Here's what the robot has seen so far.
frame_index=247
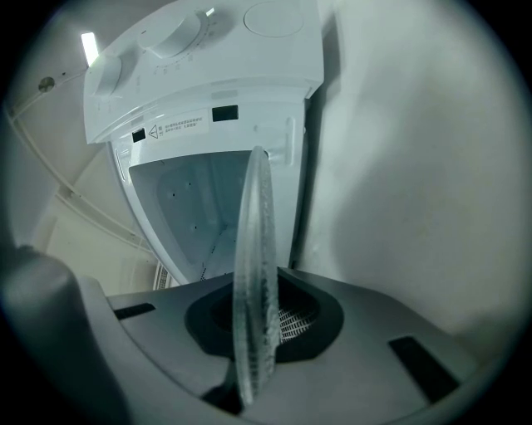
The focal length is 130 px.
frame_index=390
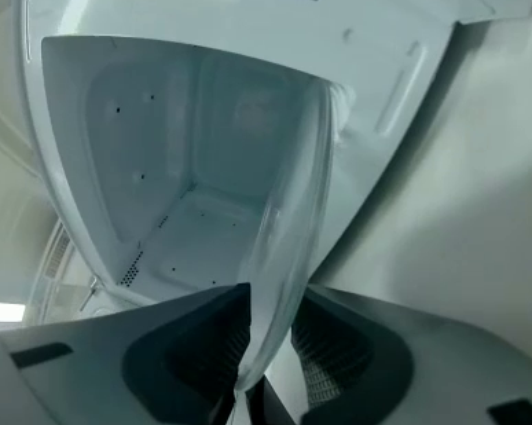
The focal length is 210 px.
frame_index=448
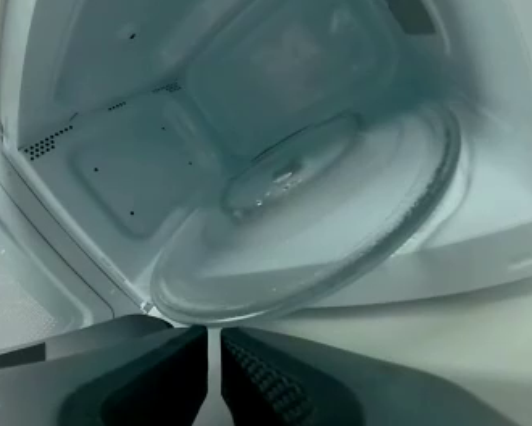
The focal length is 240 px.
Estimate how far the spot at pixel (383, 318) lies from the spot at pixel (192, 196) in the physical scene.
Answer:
262 millimeters
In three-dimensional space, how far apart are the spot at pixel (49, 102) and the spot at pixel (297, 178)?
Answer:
211 millimeters
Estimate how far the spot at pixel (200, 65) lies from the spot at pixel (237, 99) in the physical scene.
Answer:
72 millimeters
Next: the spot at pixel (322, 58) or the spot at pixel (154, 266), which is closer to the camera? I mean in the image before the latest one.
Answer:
The spot at pixel (322, 58)
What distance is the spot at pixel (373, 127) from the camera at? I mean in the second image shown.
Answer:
76 millimeters
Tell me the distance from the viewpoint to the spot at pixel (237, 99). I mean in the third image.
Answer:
321 millimeters
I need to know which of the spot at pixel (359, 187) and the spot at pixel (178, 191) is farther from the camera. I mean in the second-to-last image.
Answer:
The spot at pixel (178, 191)
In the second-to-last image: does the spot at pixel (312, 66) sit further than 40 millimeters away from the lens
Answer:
Yep
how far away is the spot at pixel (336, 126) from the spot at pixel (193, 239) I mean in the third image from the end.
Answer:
339 millimeters
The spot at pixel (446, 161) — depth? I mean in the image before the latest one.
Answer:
72 millimeters
